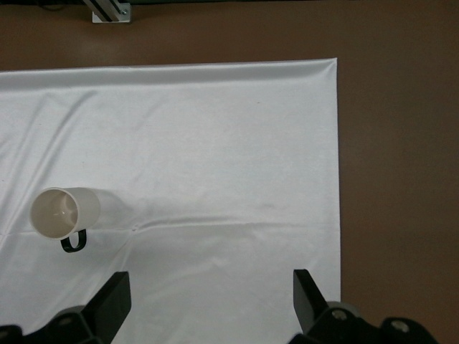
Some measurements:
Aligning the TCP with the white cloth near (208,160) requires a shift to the left.
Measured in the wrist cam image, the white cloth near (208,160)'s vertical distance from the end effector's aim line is 37 mm up.
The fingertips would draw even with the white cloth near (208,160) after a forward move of 414 mm.
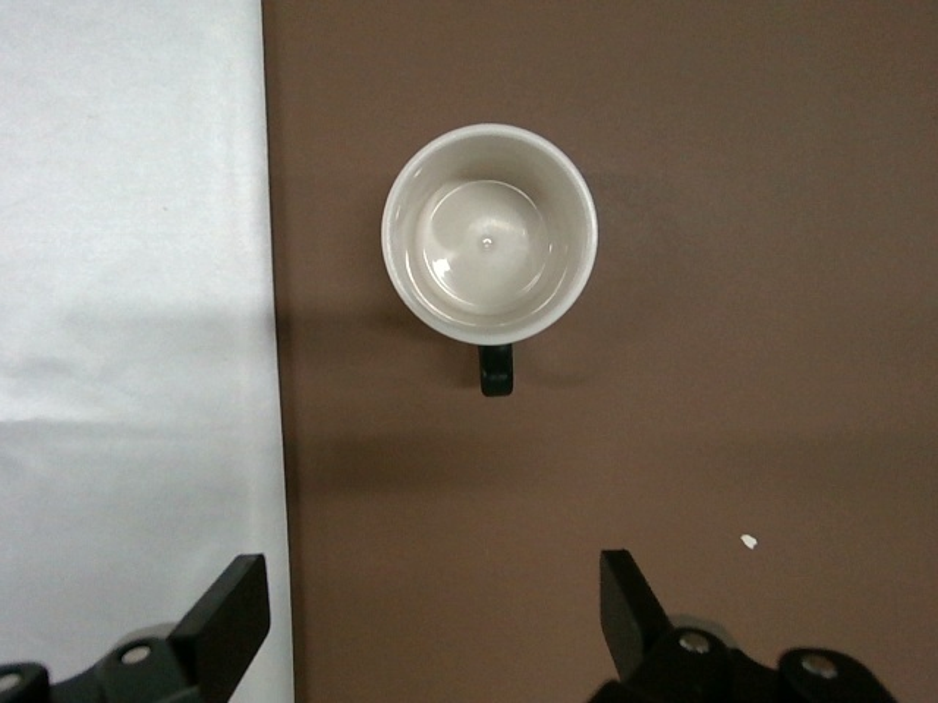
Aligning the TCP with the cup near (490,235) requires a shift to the right.
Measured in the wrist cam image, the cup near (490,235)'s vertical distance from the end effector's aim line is 108 mm up.
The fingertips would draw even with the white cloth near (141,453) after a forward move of 189 mm.
